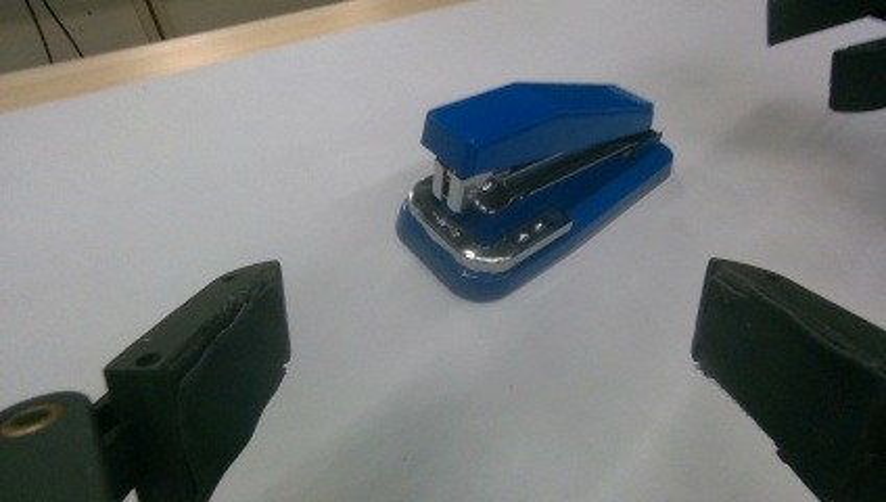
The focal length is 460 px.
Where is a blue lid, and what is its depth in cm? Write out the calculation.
Position in the image: (521, 122)
Opposite edges: (526, 84), (545, 155)
Size in pixels = √((545 − 526)² + (155 − 84)²) = 73 px
Actual size ≈ 2.5 cm
Depth = focal length × actual size / size in pixels = 460 × 2.5 / 73 = 15.8 cm
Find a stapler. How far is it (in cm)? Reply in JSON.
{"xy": [552, 153], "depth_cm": 16.3}
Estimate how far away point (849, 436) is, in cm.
6.3
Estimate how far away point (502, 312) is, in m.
0.163
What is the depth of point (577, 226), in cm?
18.1
